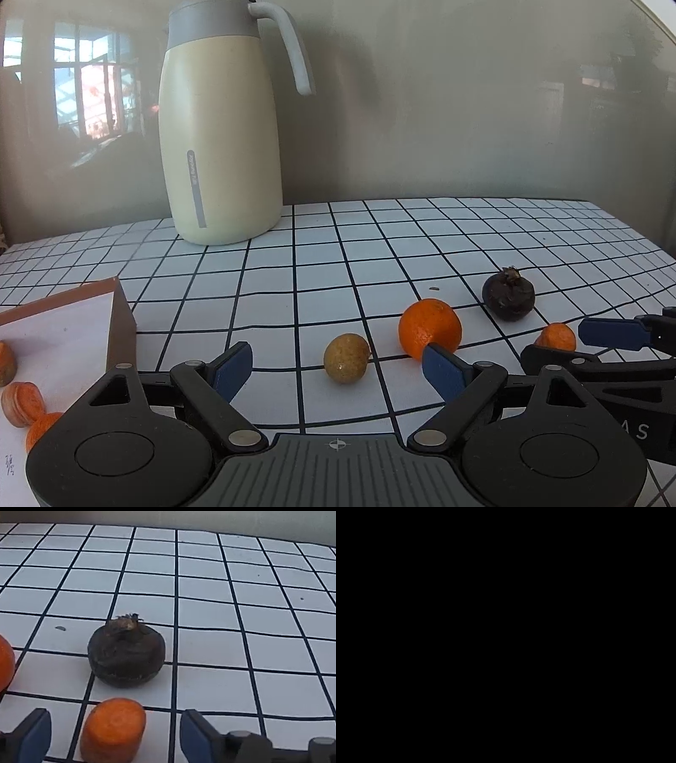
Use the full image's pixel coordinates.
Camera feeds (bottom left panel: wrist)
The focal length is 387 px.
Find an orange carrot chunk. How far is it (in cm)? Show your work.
Pixel: (113, 733)
Opposite edges: (83, 725), (141, 741)
Span in pixels = sqrt((141 - 83)^2 + (741 - 725)^2) = 60 px
Real span ≈ 2.6 cm
Distance = focal length * real span / span in pixels = 387 * 2.6 / 60 = 16.8 cm
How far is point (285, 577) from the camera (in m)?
0.34
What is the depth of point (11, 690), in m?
0.21
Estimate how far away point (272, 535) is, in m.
0.46
